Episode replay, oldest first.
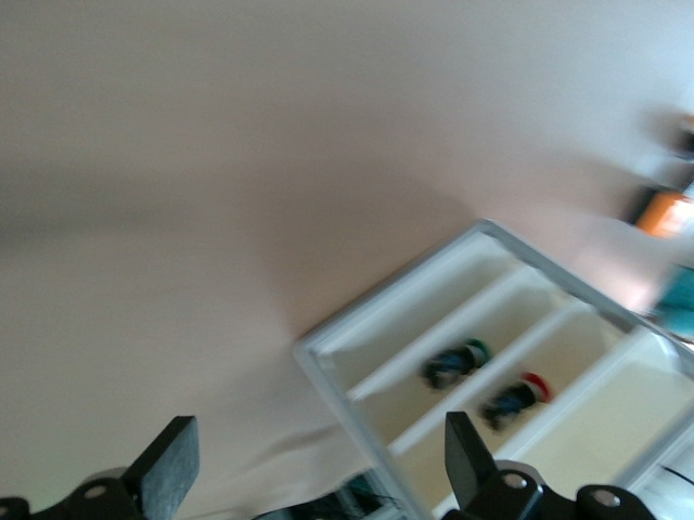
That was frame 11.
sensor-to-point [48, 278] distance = 28 cm
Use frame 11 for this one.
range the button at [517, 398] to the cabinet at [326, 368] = 22 cm
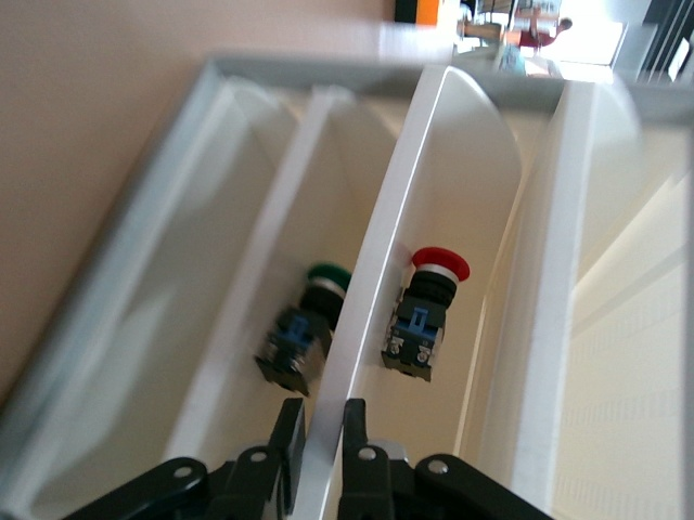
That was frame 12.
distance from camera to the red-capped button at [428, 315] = 22 cm
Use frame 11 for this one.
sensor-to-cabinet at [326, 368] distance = 45 cm
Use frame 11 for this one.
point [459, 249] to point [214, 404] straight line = 33 cm
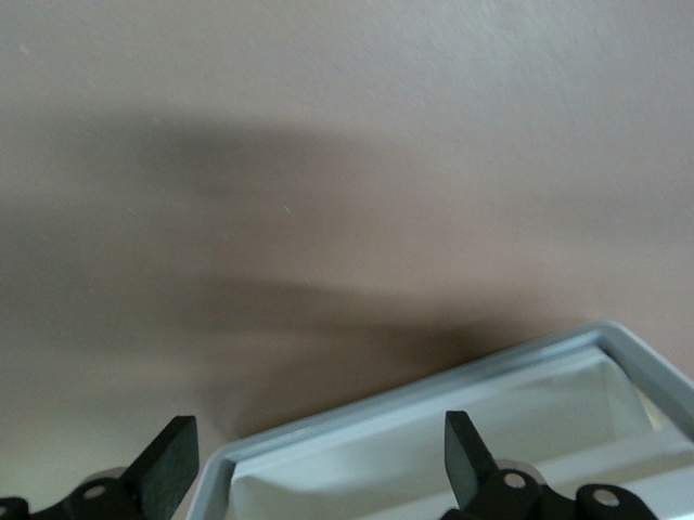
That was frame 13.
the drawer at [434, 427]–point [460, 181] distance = 15 cm
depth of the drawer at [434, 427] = 26 cm
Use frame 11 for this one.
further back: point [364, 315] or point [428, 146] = point [364, 315]
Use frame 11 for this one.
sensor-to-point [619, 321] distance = 40 cm
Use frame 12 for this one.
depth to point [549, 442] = 13 cm
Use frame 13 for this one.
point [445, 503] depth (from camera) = 22 cm
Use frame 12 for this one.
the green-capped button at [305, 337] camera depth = 25 cm
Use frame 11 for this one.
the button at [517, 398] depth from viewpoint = 47 cm
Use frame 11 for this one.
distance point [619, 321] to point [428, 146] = 25 cm
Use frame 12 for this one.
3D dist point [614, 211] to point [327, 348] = 20 cm
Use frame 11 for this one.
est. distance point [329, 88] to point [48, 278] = 24 cm
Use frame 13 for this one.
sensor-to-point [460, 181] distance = 23 cm
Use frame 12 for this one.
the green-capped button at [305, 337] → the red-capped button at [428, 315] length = 8 cm
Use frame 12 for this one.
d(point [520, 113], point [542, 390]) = 14 cm
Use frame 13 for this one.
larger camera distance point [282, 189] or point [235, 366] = point [235, 366]
